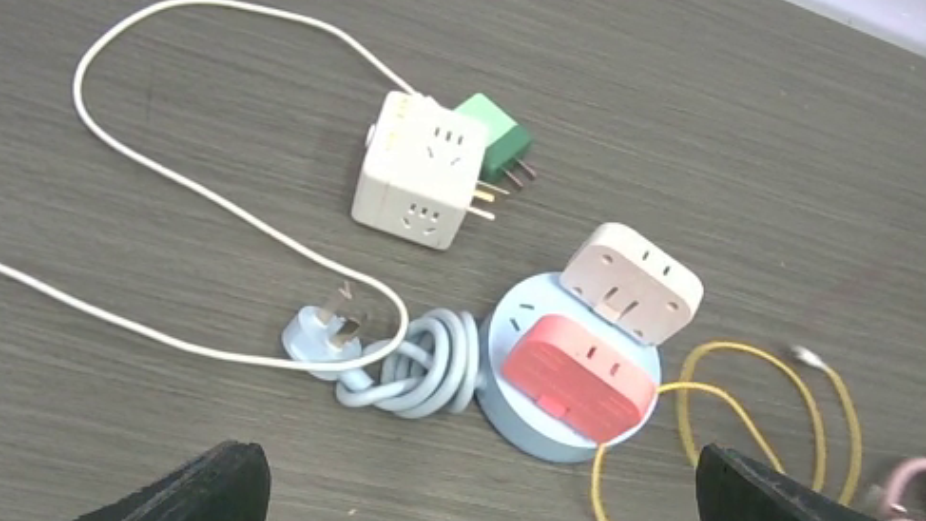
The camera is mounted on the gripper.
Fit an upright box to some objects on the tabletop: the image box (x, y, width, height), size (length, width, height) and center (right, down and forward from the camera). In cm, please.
white cable: [335, 308, 144, 112]; [6.1, 4.8, 5.3]; [-2.9, 5.3, 36.2] cm

